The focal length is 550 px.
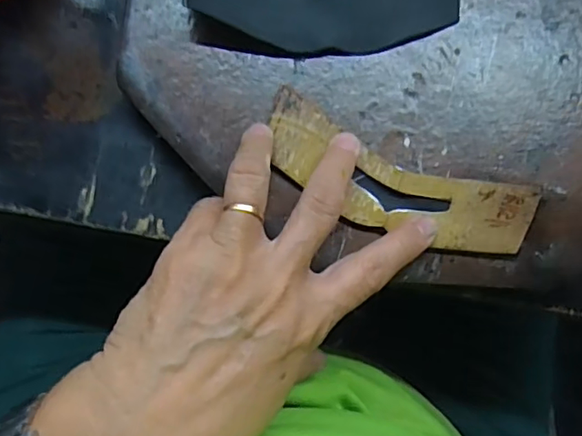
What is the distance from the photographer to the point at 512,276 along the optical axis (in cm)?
27.4

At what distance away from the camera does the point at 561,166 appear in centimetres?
28.2

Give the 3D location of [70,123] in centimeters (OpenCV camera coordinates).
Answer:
(-11.0, -4.7, 28.3)

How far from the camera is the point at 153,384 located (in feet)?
0.635

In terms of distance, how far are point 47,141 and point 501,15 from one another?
240 millimetres

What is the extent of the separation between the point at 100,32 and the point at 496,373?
369 mm

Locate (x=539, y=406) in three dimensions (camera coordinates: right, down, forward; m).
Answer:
(0.208, 0.157, 0.448)

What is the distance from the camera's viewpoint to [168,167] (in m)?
0.284

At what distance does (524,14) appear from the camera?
28.7 centimetres

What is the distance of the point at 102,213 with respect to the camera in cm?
27.9

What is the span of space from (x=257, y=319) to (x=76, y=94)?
0.159m

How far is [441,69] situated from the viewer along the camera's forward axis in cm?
28.1

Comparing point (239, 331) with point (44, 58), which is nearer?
point (239, 331)

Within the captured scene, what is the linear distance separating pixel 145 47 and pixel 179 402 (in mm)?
165

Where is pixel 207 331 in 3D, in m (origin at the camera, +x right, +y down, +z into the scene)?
(-0.030, 0.042, 0.203)

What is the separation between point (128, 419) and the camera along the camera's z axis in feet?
0.619

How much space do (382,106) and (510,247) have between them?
95 millimetres

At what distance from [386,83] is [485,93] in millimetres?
53

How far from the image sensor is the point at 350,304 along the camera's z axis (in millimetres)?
234

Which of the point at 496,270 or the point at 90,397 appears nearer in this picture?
the point at 90,397

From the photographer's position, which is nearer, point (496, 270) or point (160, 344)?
point (160, 344)
